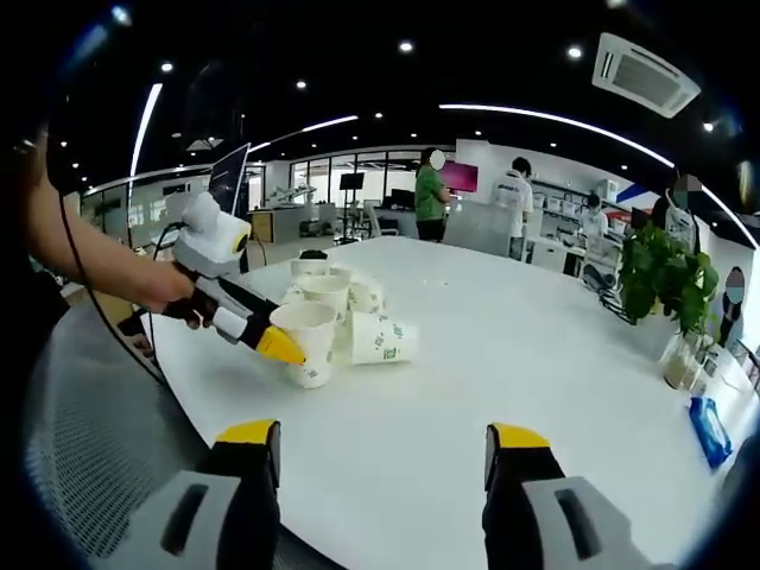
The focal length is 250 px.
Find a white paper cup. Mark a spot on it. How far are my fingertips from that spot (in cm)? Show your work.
Where the fingertips would meet: at (400, 406), depth ≈ 12.8 cm
White paper cup: at (299, 266), depth ≈ 42.8 cm
Forward = object depth − fingertip depth = 42.8 − 12.8 = 30.0 cm
Right of the fingertips ≈ -15.4 cm
Down from the fingertips ≈ -12.2 cm
Total distance = √(forward² + right² + down²) = √(30.0² + (-15.4)² + (-12.2)²) = 35.9 cm
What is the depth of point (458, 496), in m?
0.152
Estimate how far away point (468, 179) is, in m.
2.597
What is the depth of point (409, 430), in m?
0.222
